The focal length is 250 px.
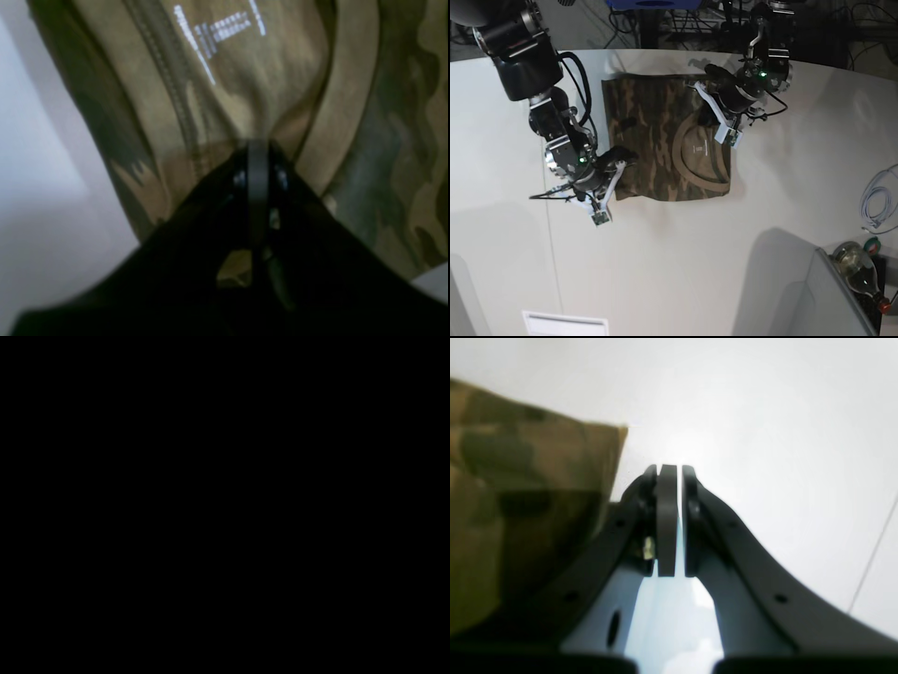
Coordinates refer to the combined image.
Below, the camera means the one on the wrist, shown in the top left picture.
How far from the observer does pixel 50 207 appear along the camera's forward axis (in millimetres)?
117

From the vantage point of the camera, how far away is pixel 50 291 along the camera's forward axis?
0.390 feet

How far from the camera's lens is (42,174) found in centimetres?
11.6

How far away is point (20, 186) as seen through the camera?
0.115m

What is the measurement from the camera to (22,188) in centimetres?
11.5

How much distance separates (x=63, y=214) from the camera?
0.386 ft

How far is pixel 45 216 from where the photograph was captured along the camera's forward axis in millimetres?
117

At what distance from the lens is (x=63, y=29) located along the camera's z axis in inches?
4.23
